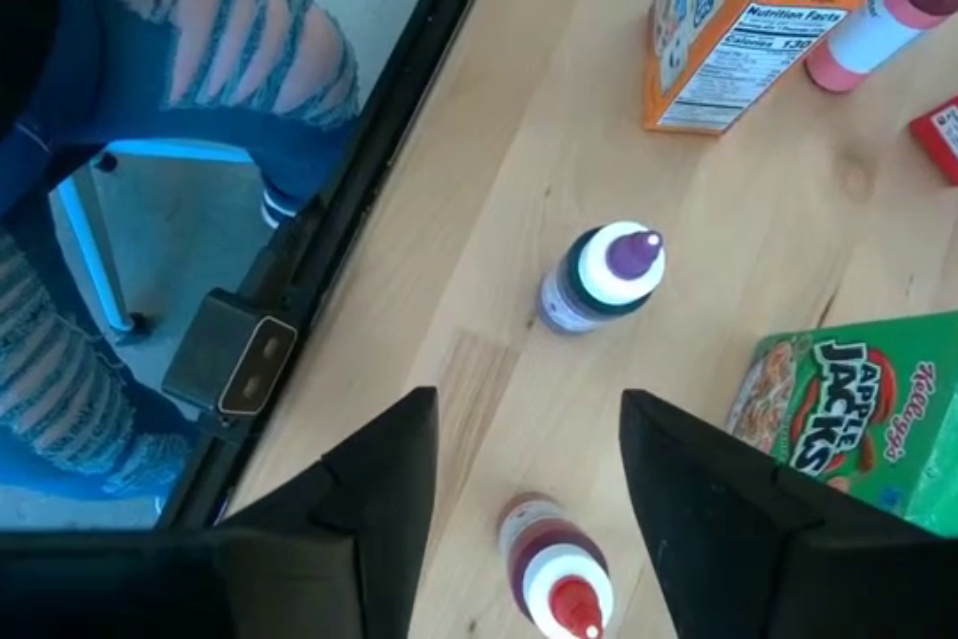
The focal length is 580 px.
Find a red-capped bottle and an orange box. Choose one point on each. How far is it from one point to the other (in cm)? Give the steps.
Red-capped bottle: at (552, 558), depth ≈ 18.6 cm
Orange box: at (726, 43), depth ≈ 22.5 cm
Difference across the image ≈ 19.9 cm
Depth difference = 22.5 − 18.6 = 3.9 cm
Total distance = √(difference across the image² + depth difference²) = √(19.9² + 3.9²) = 20.3 cm
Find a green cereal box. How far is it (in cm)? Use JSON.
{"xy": [900, 405], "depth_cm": 18.8}
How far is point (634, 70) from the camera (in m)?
0.311
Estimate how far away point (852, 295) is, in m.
0.299
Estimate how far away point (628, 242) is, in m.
0.185
